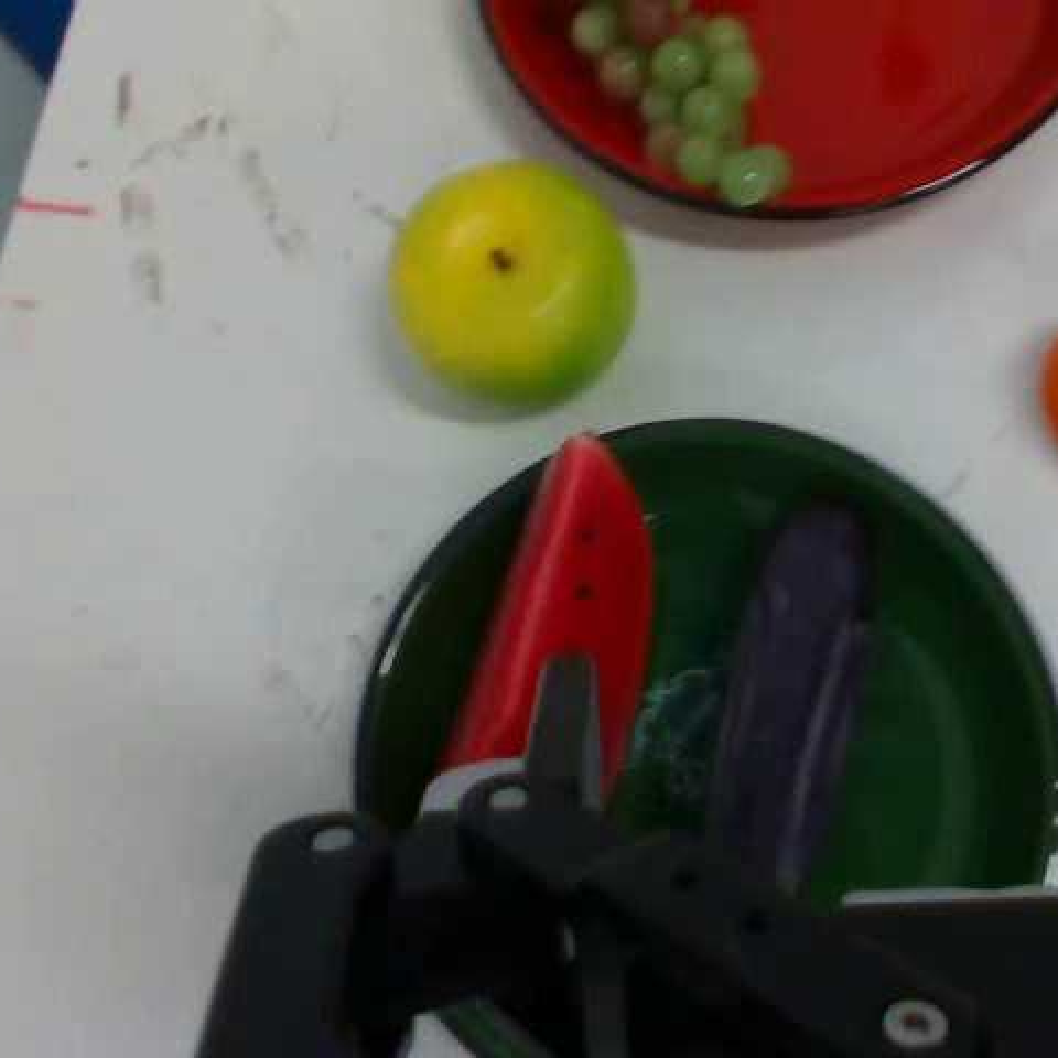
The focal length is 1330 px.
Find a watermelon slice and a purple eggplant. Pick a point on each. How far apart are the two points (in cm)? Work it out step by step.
Watermelon slice: at (574, 596), depth ~ 39.3 cm
Purple eggplant: at (799, 662), depth ~ 40.7 cm
Gap in the image plane ~ 7.1 cm
Depth gap = 40.7 - 39.3 = 1.4 cm
Distance = sqrt(gap in the image plane**2 + depth gap**2) = sqrt(7.1**2 + 1.4**2) = 7.2 cm
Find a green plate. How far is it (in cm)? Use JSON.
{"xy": [951, 799], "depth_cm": 42.7}
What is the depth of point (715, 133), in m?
0.467
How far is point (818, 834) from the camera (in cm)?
41.0
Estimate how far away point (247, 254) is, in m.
0.509
